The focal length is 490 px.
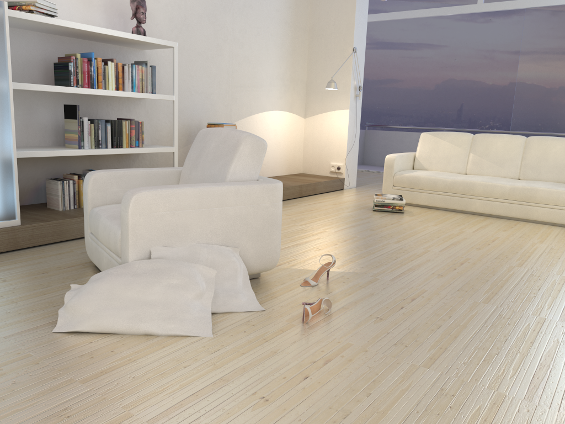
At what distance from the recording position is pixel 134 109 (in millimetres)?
4649

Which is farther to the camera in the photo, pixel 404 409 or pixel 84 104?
pixel 84 104

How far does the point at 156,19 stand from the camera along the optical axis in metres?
4.71

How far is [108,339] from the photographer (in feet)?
6.65

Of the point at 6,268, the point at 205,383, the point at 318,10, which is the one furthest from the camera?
the point at 318,10

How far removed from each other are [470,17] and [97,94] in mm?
11611

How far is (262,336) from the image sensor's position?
2113 mm

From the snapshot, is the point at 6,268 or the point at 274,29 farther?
the point at 274,29

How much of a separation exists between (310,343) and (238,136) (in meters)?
1.25

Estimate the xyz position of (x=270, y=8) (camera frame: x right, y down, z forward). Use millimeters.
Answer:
(-153, -2517, 6042)

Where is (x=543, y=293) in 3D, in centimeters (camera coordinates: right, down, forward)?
(150, 47, 281)

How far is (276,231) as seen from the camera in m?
2.76

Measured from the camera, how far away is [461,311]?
250 centimetres

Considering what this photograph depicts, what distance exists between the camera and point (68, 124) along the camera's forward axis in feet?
12.7

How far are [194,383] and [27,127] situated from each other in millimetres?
3013

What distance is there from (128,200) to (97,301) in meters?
0.47

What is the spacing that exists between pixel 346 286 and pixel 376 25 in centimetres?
1121

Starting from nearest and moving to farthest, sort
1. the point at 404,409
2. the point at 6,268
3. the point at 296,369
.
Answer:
the point at 404,409 < the point at 296,369 < the point at 6,268

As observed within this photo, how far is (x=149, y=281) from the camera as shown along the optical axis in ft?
7.12

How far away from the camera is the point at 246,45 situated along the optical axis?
5.80 m

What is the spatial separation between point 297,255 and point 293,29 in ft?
13.5

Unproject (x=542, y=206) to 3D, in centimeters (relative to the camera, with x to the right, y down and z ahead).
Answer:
(257, -6, 484)

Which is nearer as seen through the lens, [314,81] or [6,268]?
[6,268]
